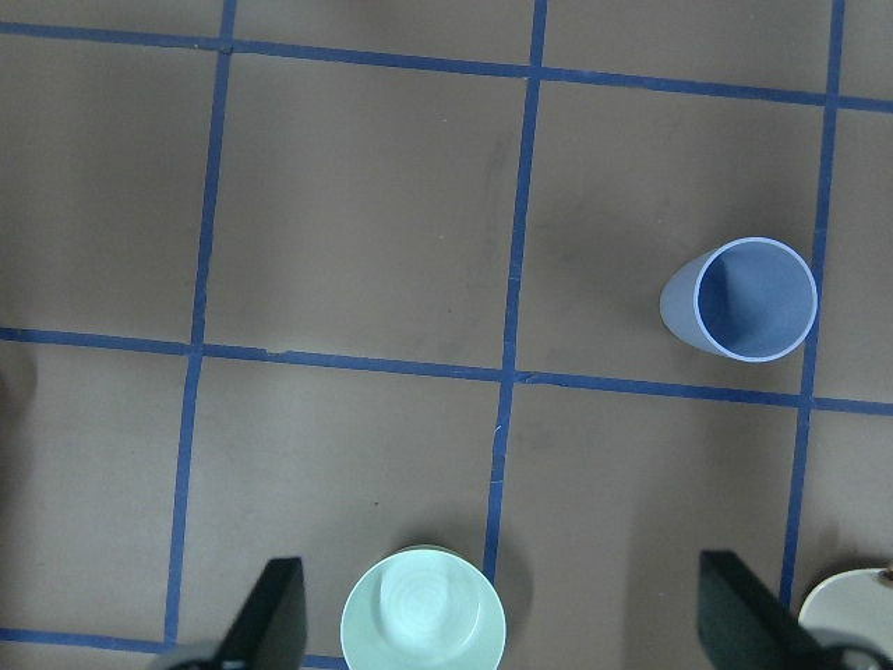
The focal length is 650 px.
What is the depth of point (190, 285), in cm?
50.4
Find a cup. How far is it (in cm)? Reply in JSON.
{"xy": [743, 303], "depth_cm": 48.4}
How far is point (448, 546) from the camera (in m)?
0.509
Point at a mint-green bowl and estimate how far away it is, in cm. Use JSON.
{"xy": [423, 610], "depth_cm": 50.8}
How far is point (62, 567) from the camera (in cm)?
50.6
